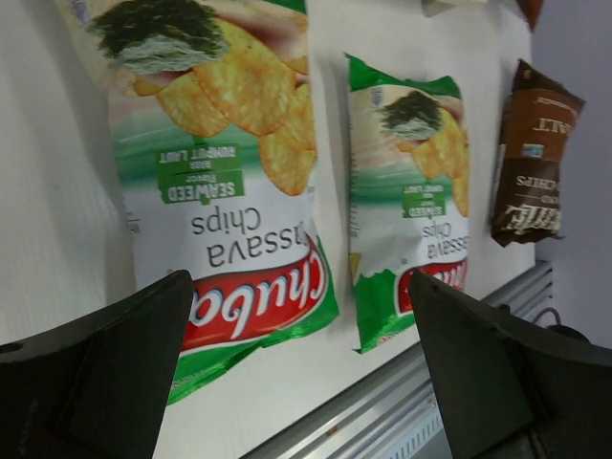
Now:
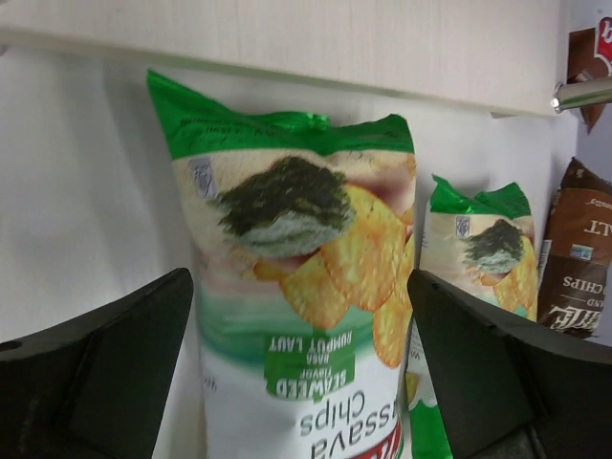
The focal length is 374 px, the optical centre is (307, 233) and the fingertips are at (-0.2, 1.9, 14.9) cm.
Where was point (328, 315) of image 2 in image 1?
[205, 125]
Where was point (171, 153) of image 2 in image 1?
out of view
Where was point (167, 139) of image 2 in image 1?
out of view
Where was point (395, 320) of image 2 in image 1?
[288, 153]
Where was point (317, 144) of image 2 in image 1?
out of view
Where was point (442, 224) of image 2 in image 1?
[360, 100]
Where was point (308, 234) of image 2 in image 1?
[179, 55]
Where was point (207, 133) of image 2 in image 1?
out of view
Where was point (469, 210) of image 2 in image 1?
[379, 81]
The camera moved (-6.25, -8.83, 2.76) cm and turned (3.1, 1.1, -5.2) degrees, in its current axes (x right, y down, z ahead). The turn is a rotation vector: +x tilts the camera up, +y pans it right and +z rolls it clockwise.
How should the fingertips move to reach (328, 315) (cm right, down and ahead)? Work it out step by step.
In image 1: (205, 125)
Lens distortion: small
With the camera's turn undone = (205, 125) rotated by (-3.1, -1.1, 5.2) degrees = (208, 137)
Shift in y = 137 - 315 = -178 px
Pixels from centre = 137 - 233 = -96 px
Depth = (focal length * move down - pixels from centre * move ahead) / shift = (374 * (-8.83) - (-96) * 2.76) / (-178) = (-3302.42 - (-264.96)) / (-178) = -3037.46 / (-178) = 17.1 cm
Right of the camera = (x - centre x) * depth / focal length = (328 - 307) * 17.1 / 374 = 1.0 cm
Down from the camera = (y - centre y) * depth / focal length = (315 - 233) * 17.1 / 374 = 3.7 cm
Offset = (right, down, depth) - fingertips = (1.0, 3.7, 17.1) - (-0.2, 1.9, 14.9) = (1.2, 1.8, 2.2) cm
Between the fingers? no
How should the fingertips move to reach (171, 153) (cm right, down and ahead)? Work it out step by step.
In image 1: out of view, so can't triangulate
Estimated depth ~ 16.2 cm
Right of the camera = (x - centre x) * depth / focal length = (171 - 307) * 16.2 / 374 = -5.9 cm
Down from the camera = (y - centre y) * depth / focal length = (153 - 233) * 16.2 / 374 = -3.5 cm
Offset = (right, down, depth) - fingertips = (-5.9, -3.5, 16.2) - (-0.2, 1.9, 14.9) = (-5.7, -5.4, 1.3) cm
Between the fingers? no
